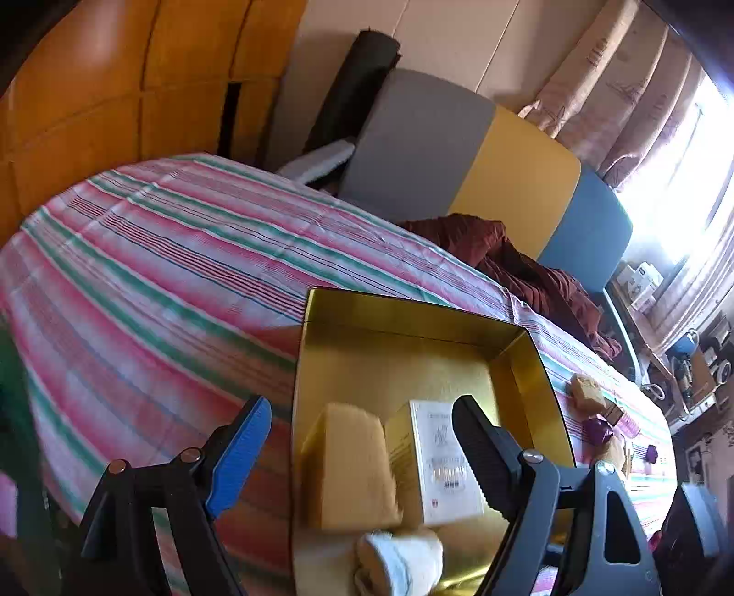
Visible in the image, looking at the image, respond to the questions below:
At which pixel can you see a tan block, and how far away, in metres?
[586, 390], 0.328 metres

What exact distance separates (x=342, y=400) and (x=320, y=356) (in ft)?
0.160

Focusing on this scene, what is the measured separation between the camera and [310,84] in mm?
893

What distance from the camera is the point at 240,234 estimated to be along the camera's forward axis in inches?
13.65

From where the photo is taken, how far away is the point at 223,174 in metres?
0.440

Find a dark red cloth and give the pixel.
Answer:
(528,270)

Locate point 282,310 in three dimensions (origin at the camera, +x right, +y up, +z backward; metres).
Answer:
(-0.082, 0.010, -0.291)

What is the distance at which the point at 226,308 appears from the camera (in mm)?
270

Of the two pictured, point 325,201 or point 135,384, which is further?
point 325,201

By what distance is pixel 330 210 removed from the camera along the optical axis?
44.9 centimetres

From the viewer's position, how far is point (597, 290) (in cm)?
85.1

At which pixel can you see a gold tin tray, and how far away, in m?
(412, 317), 0.296 m

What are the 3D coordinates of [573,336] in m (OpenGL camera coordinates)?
(0.489, -0.036, -0.516)

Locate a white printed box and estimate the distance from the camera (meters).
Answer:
(440, 463), 0.173 meters

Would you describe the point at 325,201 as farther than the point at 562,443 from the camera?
Yes

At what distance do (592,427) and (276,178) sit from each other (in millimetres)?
704

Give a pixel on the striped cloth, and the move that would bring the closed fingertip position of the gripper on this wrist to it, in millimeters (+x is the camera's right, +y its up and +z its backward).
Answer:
(161,284), offset (-224, 75, -128)

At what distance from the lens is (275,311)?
0.287 meters

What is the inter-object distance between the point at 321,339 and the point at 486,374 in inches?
7.94

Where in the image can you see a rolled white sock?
(399, 564)

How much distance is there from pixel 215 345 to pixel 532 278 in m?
0.627

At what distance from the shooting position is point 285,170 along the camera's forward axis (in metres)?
0.552
